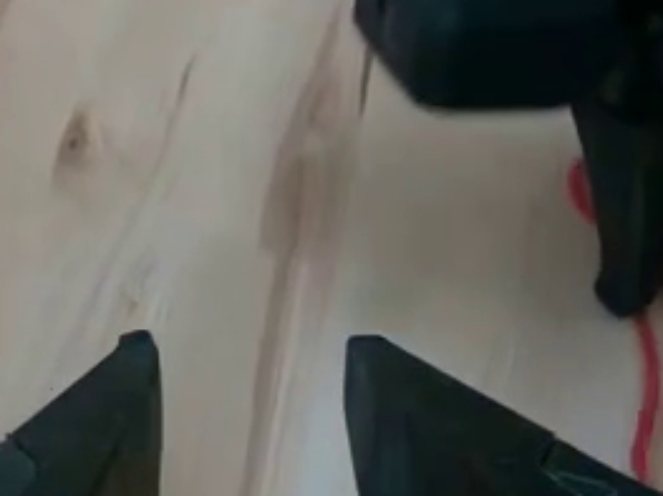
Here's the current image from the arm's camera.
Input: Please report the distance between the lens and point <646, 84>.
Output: approx. 202 mm
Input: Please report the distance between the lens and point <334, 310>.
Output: approx. 235 mm
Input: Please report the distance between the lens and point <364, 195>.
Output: approx. 248 mm
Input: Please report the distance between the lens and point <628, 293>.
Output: approx. 241 mm
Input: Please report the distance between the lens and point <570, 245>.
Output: approx. 253 mm
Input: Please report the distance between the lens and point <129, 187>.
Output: approx. 237 mm
